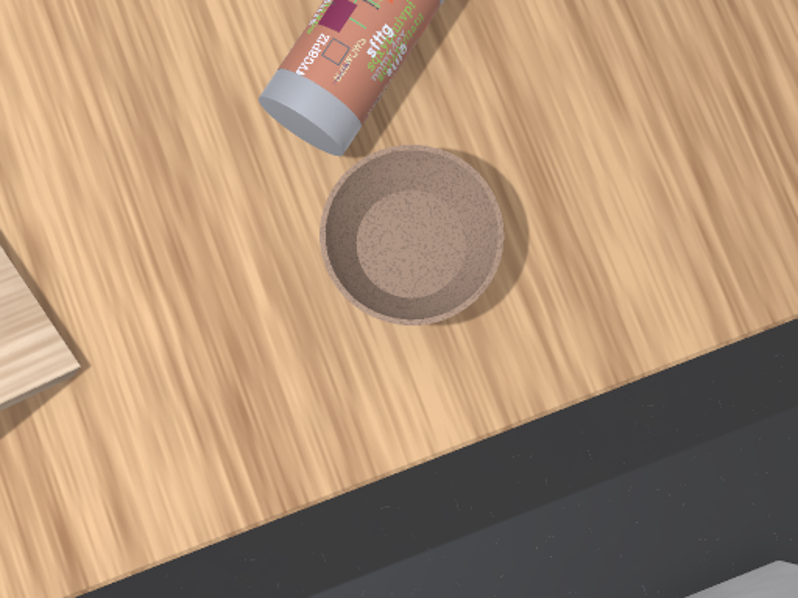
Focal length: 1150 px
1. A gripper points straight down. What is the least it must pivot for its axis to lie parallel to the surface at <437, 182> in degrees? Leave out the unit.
33
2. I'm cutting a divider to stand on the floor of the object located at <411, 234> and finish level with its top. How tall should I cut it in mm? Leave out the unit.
22
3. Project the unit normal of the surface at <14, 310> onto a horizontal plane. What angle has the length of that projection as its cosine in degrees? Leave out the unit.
50
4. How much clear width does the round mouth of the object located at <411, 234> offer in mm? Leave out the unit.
75
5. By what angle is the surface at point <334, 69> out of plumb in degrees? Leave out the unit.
81
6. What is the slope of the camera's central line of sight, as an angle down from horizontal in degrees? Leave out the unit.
82
